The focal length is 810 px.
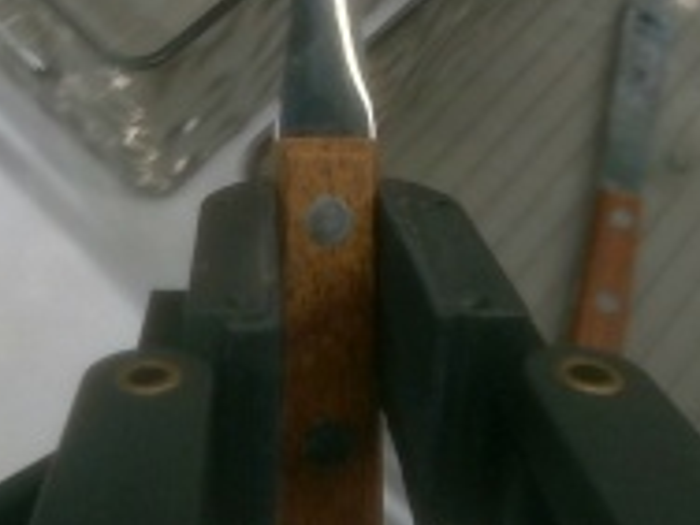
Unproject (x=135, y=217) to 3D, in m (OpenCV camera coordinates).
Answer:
(-0.064, -0.013, 0.236)

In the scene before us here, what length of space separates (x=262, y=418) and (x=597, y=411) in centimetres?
2.7

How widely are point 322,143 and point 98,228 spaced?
0.531 feet

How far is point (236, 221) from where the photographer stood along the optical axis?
0.288 feet

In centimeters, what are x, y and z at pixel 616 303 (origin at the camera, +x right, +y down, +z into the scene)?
(7.6, 1.1, 24.9)

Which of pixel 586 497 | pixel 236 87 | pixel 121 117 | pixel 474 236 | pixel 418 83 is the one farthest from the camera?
pixel 418 83

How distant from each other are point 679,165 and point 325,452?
0.221m

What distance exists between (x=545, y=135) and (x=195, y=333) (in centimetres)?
21.4

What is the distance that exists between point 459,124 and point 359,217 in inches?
7.17

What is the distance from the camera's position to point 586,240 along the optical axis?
10.13 inches

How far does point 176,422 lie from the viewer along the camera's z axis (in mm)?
63

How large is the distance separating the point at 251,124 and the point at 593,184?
10.9 cm

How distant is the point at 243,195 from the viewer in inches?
3.66

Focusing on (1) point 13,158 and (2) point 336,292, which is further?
(1) point 13,158

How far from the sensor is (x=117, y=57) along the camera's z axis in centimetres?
16.7

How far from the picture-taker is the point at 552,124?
269 millimetres

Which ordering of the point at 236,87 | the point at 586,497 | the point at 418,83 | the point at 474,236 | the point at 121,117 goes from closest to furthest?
the point at 586,497, the point at 474,236, the point at 121,117, the point at 236,87, the point at 418,83

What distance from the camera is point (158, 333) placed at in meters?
0.080

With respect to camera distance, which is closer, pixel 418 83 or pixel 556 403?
pixel 556 403

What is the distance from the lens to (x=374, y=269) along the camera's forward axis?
8.9 centimetres

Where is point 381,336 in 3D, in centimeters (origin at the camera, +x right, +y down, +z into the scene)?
(0.3, 0.8, 8.8)

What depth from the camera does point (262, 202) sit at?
91mm

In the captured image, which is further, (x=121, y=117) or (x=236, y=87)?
(x=236, y=87)
